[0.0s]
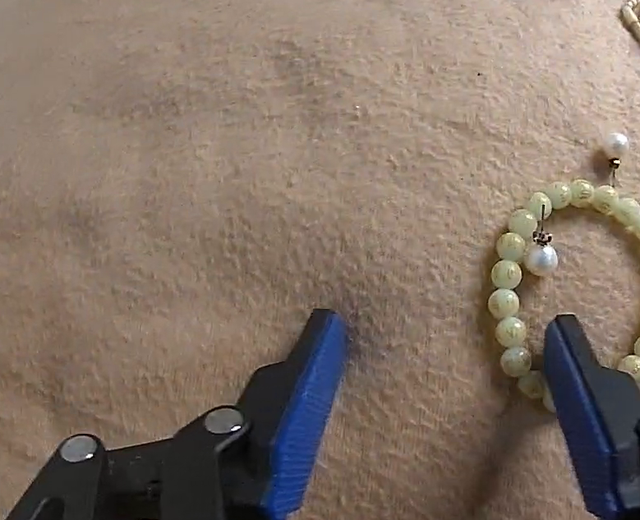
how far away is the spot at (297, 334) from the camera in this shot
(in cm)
Approximately 12.6 centimetres.
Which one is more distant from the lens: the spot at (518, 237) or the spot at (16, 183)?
The spot at (16, 183) is more distant.
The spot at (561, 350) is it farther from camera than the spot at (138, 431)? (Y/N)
N
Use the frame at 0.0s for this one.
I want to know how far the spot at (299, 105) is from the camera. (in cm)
Its depth is about 14.6 centimetres.
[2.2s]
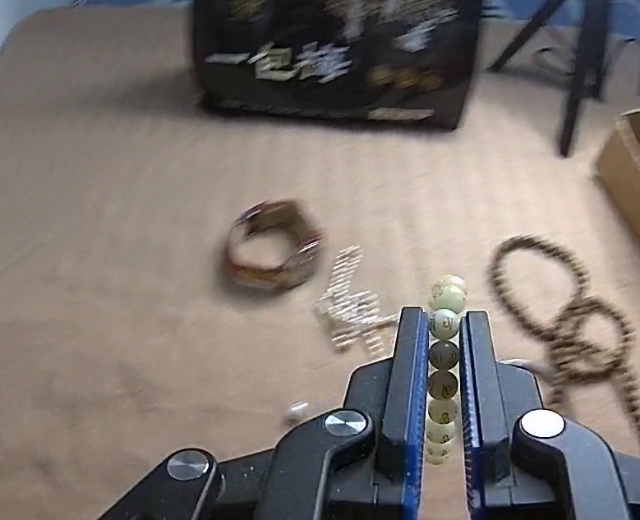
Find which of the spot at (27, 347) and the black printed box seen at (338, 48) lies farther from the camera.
The black printed box seen at (338, 48) is further away.
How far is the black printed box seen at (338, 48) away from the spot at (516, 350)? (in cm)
~26.2 centimetres
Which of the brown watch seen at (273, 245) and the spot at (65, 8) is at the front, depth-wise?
the brown watch seen at (273, 245)
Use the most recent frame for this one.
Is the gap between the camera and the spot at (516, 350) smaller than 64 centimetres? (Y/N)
Y
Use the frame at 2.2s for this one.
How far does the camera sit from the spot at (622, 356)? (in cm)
Estimated at 28.4 centimetres.
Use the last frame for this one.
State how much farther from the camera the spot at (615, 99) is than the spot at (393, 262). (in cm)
12.3 centimetres farther.
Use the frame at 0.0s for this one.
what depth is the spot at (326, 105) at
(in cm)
Close to 14.5 centimetres.
